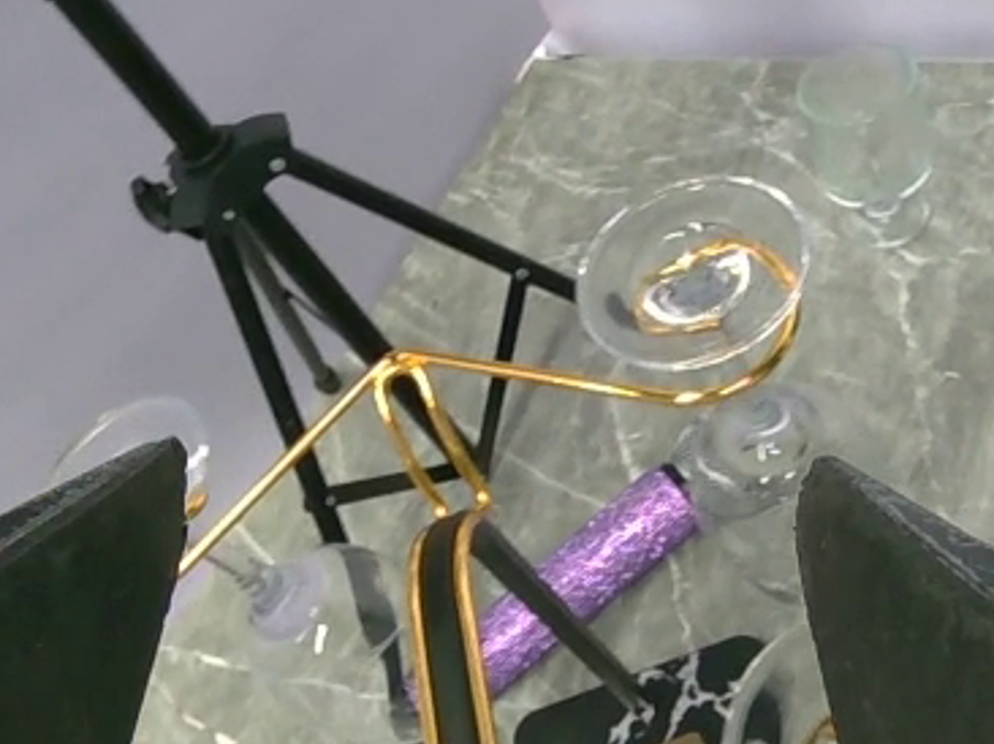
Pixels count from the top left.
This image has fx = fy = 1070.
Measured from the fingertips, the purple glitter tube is 43.5 cm away.
